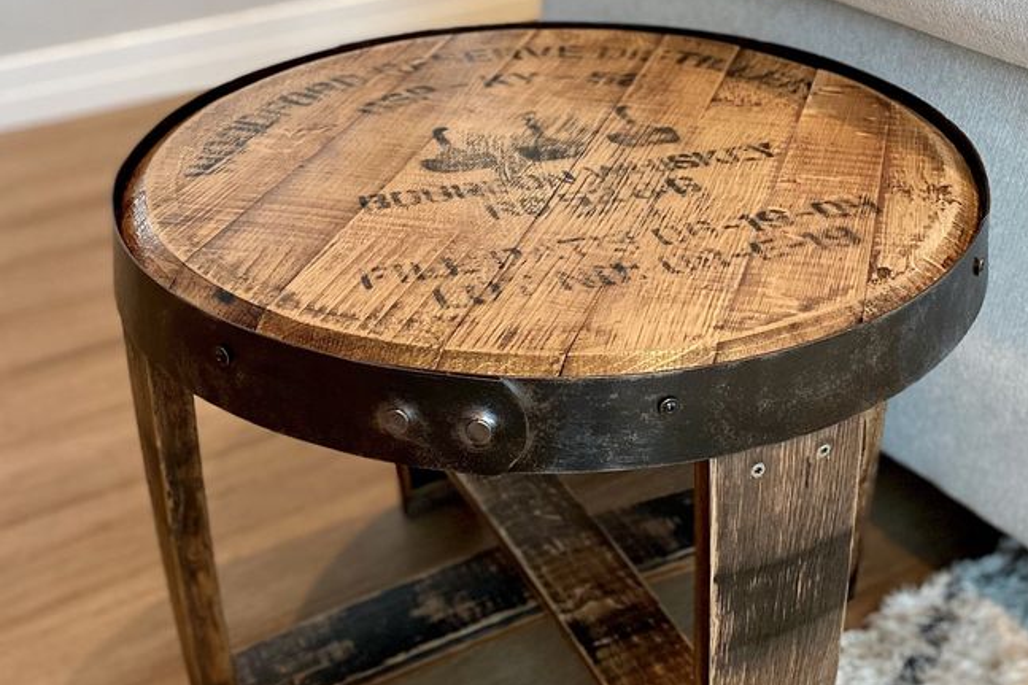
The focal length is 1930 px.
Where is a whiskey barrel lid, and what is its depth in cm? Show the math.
Position in the image: (553, 204)
Edges: (121, 210), (979, 197)
Apparent span = √((979 − 121)² + (210 − 197)²) = 858 px
Actual span ≈ 54.7 cm
Depth = focal length × actual span / apparent span = 1930 × 54.7 / 858 = 123.0 cm
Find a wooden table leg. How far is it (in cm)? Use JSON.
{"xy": [763, 674], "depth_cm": 123.8}
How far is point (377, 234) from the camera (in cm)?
119.8
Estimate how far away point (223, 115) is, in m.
1.37
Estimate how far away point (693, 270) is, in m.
1.15
